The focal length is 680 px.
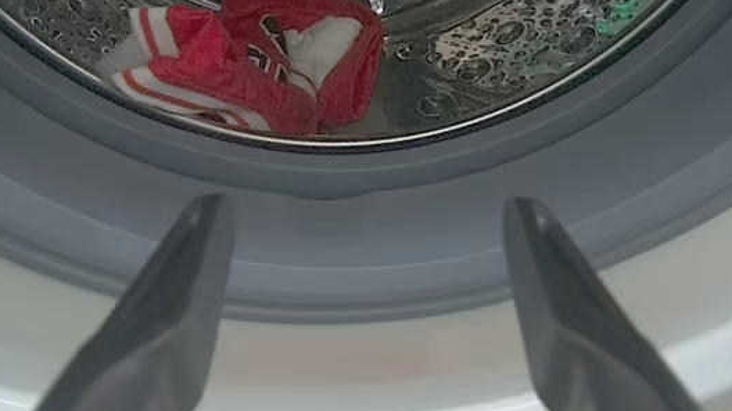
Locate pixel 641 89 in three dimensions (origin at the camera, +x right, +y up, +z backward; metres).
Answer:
(0.090, 0.037, -0.215)

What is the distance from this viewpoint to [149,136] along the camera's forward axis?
22.6 centimetres

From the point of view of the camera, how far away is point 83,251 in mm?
197

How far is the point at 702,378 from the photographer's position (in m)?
0.254

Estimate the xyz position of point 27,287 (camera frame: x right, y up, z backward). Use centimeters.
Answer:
(-10.2, -2.4, -20.8)

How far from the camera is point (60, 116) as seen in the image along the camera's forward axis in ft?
0.675

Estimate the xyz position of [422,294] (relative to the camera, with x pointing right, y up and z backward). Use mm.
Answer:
(18, -28, -222)

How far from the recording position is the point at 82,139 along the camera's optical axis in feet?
0.681

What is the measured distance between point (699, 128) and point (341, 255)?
11.5 cm

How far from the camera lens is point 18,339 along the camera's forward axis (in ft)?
0.739

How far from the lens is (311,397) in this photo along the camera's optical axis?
263 millimetres

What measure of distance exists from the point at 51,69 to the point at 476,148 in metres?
0.145

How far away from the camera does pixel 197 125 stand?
0.242 m

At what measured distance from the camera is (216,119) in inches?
9.81

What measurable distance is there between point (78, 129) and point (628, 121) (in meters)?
0.174

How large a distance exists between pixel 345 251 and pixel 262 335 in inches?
1.72

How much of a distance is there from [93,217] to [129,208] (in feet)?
0.040

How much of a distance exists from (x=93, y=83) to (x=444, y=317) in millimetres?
144
